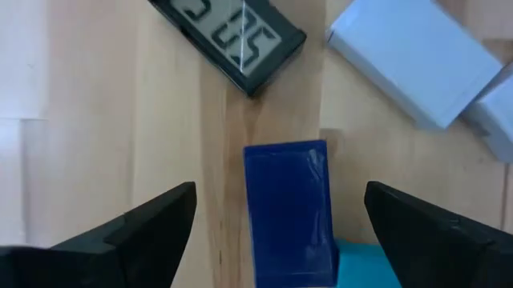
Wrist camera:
Measured horizontally, which side edge of the photo is a shorter distance from the teal block at x=365, y=272: right or left?
=> right
Would the claim 'the dark blue block at x=287, y=180 sits to the left of the teal block at x=365, y=272 from the camera's view' be a mistake?
=> no
Suppose the image is rotated 180 degrees. Which of the dark blue block at x=287, y=180 or the teal block at x=365, y=272 would end up nearer the bottom edge?
=> the dark blue block
